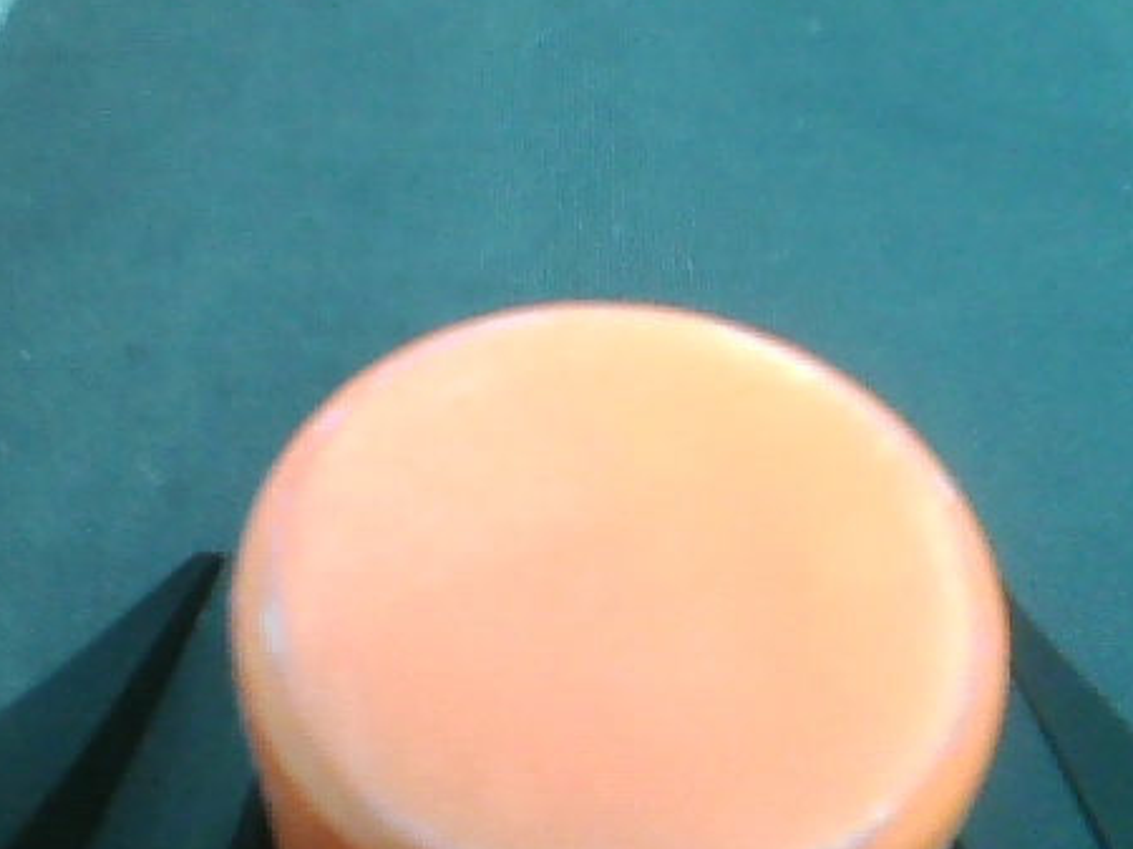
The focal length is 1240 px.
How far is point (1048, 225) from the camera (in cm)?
54.5
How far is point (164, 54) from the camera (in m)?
0.637
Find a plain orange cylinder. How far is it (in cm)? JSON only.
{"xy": [618, 593], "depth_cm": 8.3}
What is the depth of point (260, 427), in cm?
47.9
